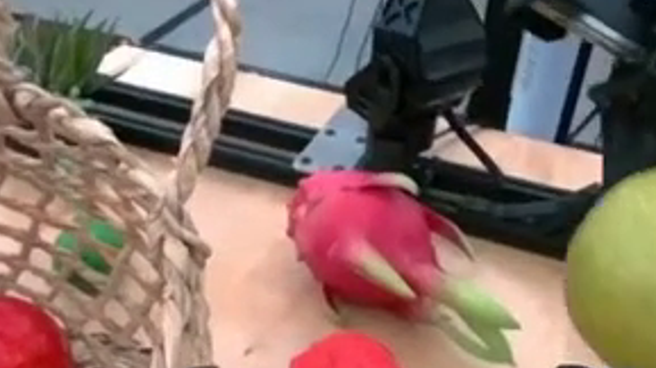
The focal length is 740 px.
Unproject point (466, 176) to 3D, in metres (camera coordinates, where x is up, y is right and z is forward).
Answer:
(0.005, 0.117, 0.632)

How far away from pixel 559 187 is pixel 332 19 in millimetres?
2450

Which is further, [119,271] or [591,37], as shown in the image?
[119,271]

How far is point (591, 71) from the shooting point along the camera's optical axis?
76.83 inches

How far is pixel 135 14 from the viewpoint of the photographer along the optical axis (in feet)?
9.695

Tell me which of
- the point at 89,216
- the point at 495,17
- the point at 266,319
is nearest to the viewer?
the point at 89,216

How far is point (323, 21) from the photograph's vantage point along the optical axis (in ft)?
9.811

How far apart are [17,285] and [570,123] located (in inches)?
67.61

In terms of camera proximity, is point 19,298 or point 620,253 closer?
point 620,253

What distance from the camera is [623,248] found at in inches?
9.65

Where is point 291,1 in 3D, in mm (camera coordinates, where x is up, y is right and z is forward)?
(738, -150, 3132)

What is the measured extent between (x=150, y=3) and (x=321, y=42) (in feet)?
2.470

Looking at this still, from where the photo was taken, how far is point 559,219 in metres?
0.578

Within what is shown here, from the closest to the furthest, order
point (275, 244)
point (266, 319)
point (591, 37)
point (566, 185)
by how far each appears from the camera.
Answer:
point (591, 37)
point (266, 319)
point (275, 244)
point (566, 185)

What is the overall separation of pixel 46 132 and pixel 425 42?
0.298 meters

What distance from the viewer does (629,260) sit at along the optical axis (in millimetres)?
242

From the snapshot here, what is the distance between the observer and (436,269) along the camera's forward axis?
493 mm

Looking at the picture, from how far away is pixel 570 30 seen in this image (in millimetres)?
324

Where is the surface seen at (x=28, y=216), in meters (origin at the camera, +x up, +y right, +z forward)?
(-0.019, -0.166, 0.404)

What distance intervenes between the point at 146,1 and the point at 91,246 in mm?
2854

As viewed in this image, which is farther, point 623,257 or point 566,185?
point 566,185

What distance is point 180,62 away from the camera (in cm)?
83.8

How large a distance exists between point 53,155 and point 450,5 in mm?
318
